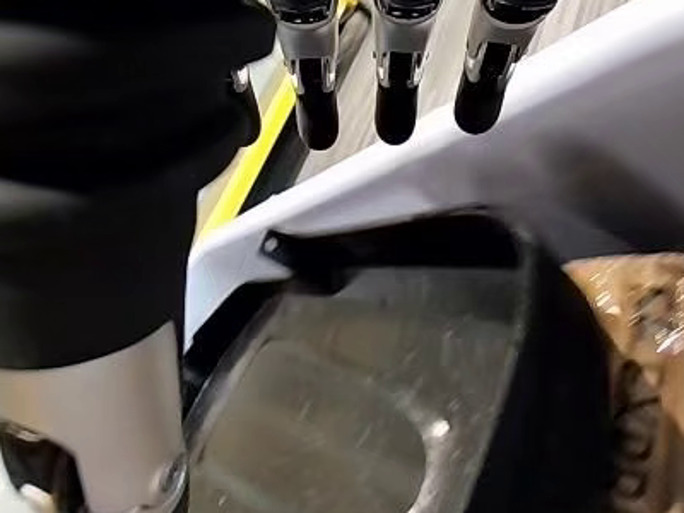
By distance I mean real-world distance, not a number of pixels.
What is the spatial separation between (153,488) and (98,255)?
0.049 meters

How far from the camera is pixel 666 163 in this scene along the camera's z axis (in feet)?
0.480

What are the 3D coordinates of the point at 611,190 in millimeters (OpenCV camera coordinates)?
(85, -21, 165)

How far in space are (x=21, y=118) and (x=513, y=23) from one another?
101 mm

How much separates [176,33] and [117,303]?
0.034m

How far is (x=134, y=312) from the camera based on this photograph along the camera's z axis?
2.77 inches

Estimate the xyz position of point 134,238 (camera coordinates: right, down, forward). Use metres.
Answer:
(-0.024, -0.002, 0.063)

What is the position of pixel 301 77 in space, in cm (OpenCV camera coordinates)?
(-1.2, -5.3, 15.7)

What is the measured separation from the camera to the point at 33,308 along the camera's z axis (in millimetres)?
65

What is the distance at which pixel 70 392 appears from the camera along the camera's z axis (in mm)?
74

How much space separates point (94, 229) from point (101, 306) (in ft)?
0.041

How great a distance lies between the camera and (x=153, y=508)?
0.094m

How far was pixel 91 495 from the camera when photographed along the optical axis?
0.288 ft

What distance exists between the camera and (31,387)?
7.3 centimetres

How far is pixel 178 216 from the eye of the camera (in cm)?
6.6

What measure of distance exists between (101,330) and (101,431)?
0.063 feet

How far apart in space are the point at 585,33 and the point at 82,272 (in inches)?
5.46

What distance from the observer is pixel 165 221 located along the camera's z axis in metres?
0.064
